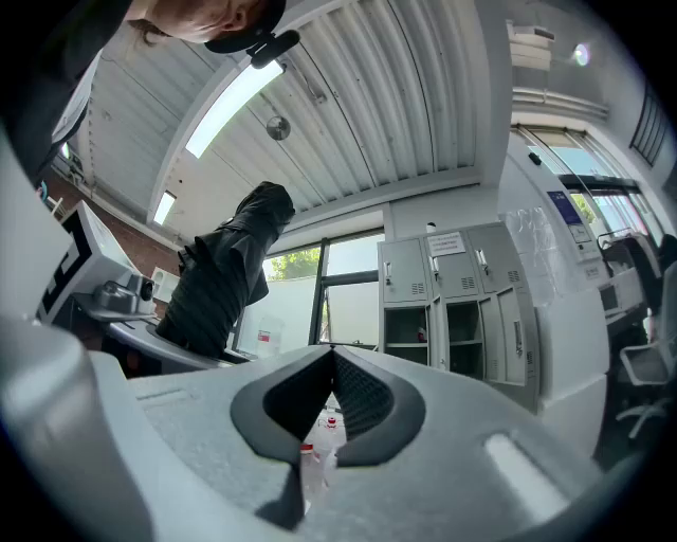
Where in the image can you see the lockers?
(456, 307)

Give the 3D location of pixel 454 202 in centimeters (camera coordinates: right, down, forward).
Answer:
(121.2, -68.7, 139.1)

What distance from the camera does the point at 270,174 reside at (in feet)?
5.610

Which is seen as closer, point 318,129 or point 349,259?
point 318,129

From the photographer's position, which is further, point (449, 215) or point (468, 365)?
point (449, 215)

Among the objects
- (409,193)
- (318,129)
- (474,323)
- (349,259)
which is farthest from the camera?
(349,259)

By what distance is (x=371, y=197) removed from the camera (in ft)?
5.742

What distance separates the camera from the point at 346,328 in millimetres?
1759

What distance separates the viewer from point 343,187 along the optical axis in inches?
73.75

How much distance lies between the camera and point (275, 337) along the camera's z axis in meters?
1.439

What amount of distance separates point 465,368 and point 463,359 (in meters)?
0.069

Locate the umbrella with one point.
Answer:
(227, 274)

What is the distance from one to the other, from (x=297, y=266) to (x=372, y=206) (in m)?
1.382

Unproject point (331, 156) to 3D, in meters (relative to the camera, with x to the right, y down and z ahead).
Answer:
(-0.074, -1.211, 1.519)

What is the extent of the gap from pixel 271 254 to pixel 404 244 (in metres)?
2.469

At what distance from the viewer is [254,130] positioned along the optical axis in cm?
123.5

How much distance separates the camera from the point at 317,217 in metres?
2.085

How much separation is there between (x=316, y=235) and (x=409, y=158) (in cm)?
152.5

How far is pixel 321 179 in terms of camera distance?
5.855 ft
